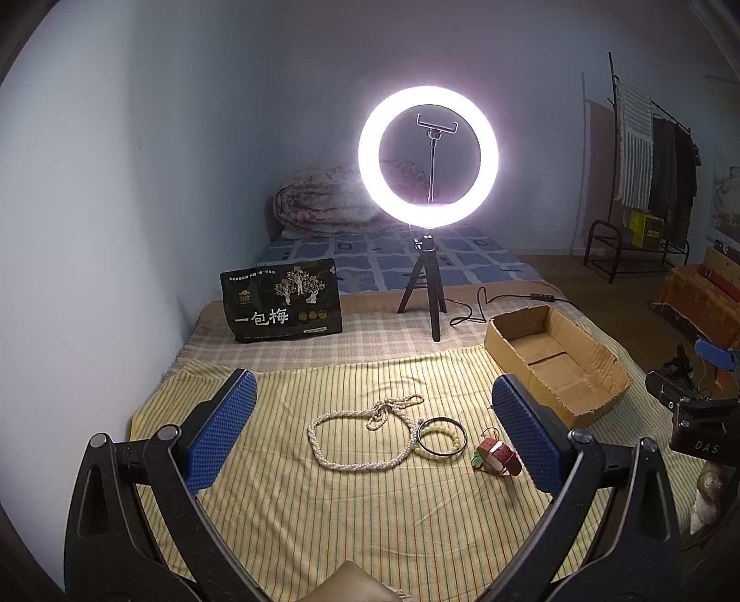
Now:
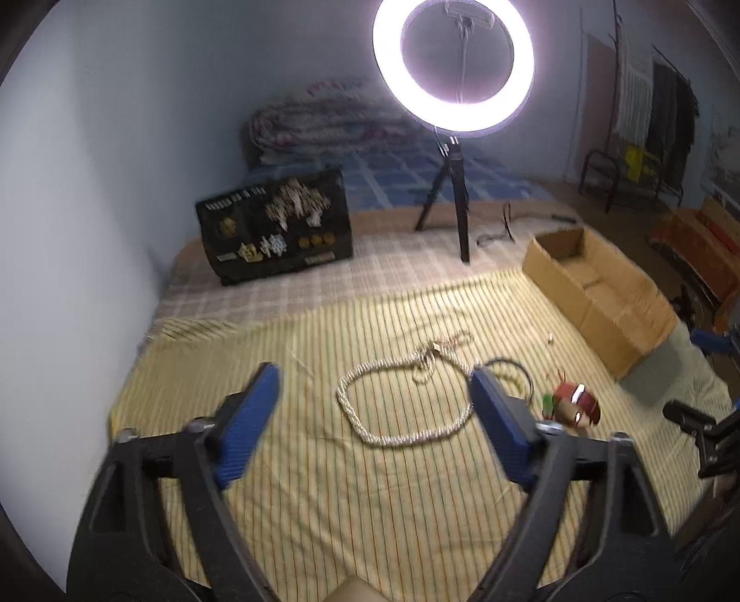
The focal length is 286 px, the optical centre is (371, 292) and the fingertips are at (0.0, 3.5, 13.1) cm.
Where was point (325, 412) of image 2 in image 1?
[296, 440]
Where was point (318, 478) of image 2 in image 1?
[281, 483]
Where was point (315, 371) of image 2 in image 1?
[295, 411]
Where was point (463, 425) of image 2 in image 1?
[399, 463]
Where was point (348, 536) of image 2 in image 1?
[294, 527]
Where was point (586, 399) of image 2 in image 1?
[500, 454]
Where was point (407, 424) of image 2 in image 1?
[355, 457]
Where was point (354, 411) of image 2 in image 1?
[318, 442]
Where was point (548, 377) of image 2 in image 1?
[483, 435]
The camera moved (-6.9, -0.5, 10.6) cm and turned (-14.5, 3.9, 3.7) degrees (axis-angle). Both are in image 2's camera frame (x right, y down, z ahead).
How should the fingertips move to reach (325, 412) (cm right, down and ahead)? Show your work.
Same point in image 1: (296, 440)
Lens distortion: too large to triangulate
Depth ≈ 27.3 cm
Right of the camera ≈ -4.7 cm
Down from the camera ≈ 12.3 cm
Offset = (right, down, depth) - fingertips = (-4.7, 12.3, 27.3) - (0.0, 3.5, 13.1) = (-4.7, 8.8, 14.2) cm
Between the fingers? no
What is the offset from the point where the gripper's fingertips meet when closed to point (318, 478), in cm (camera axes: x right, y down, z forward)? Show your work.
Same point in image 1: (281, 483)
Lens distortion: too large to triangulate
Depth ≈ 22.0 cm
Right of the camera ≈ -4.9 cm
Down from the camera ≈ 17.2 cm
Offset = (right, down, depth) - fingertips = (-4.9, 17.2, 22.0) - (0.0, 3.5, 13.1) = (-4.9, 13.7, 8.9) cm
Between the fingers? no
